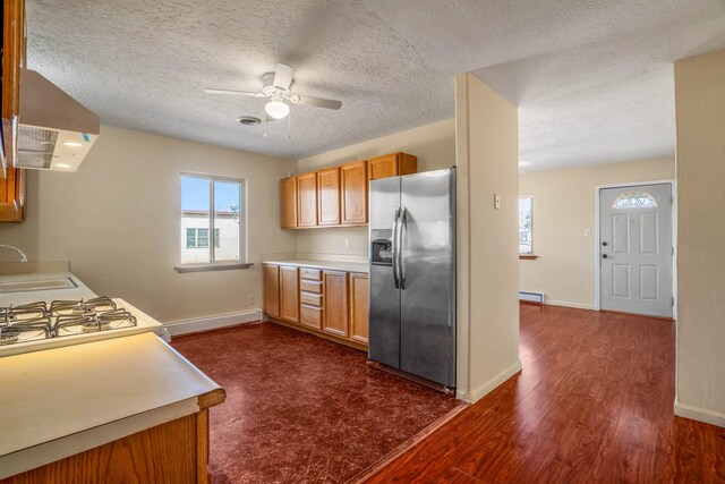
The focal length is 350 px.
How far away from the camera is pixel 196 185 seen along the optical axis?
4484mm

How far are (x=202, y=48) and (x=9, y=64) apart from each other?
1522mm

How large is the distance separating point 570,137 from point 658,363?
2.53 meters

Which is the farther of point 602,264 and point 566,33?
point 602,264

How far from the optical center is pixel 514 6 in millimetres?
1803

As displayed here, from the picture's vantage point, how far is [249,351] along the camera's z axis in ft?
12.0

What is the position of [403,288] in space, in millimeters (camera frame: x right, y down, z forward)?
(347, 390, 2912)

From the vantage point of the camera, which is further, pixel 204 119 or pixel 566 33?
pixel 204 119

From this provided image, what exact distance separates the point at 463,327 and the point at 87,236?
12.7 ft

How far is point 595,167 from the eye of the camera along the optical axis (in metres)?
5.54

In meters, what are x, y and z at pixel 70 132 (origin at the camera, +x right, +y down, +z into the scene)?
(-1.12, -0.42, 1.33)

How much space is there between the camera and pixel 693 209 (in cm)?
223

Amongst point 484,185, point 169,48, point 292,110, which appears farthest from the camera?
point 292,110

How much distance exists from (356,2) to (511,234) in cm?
219

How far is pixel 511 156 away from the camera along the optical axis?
306cm

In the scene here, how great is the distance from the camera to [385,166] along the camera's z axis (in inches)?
148

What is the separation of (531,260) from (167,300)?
18.9 ft

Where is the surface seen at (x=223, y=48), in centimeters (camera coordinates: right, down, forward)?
(-88, -123, 221)

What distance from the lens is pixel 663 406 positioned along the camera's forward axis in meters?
2.42

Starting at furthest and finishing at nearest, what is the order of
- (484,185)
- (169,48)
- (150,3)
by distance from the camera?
(484,185) > (169,48) > (150,3)

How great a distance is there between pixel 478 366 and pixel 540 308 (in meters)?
3.69

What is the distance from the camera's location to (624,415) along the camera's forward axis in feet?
7.59

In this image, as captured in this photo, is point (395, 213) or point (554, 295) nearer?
point (395, 213)
